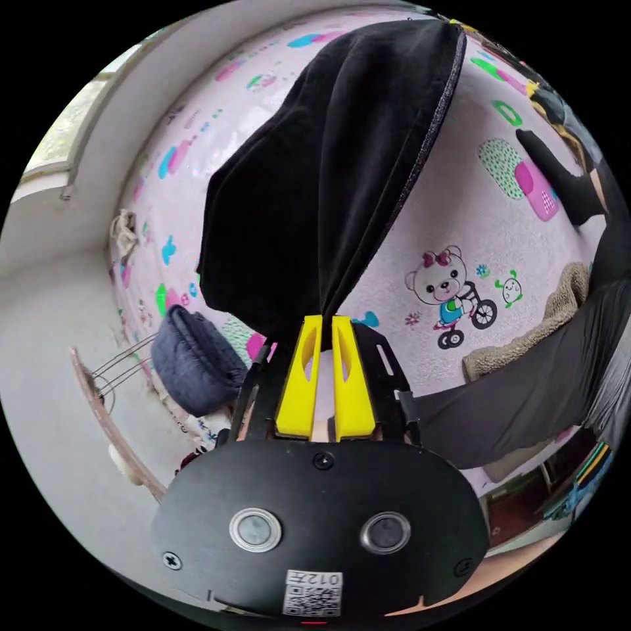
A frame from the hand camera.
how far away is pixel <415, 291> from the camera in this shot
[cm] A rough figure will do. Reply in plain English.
Pixel <415, 291> sits 26 cm from the camera.
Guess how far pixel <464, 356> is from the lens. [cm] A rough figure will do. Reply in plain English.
The depth of pixel <464, 356> is 25 cm.
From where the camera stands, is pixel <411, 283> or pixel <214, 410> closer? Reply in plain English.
Out of pixel <411, 283> and pixel <214, 410>, closest to the camera is pixel <411, 283>.
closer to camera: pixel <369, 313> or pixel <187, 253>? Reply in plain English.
Looking at pixel <369, 313> and pixel <187, 253>, what sits nearer the lens is pixel <369, 313>.
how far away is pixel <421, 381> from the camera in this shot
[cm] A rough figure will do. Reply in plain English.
In camera coordinates, pixel <421, 381> has a depth of 29 cm.
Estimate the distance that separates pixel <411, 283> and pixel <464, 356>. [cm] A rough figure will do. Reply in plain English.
The distance separating pixel <411, 283> and pixel <464, 356> is roughly 16 cm.
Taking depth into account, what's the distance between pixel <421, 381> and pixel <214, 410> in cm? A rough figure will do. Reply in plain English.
From pixel <421, 381> to pixel <214, 410> it is 49 cm.
